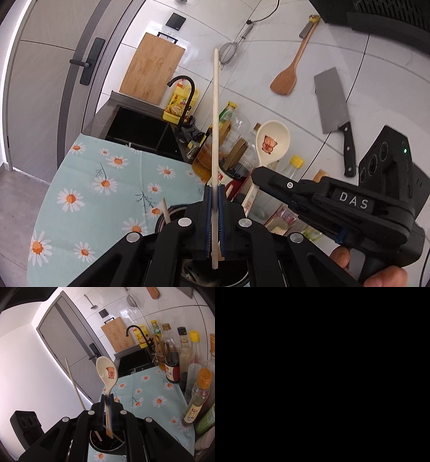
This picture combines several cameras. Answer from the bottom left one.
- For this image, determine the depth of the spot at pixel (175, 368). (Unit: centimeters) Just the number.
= 24.4
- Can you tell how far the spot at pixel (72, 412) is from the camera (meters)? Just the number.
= 1.381
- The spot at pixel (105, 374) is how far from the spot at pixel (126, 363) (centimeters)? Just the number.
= 84.3
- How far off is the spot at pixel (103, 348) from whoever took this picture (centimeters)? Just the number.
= 99.6
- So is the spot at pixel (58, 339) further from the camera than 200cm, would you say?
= No
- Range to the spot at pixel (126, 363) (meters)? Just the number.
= 0.925
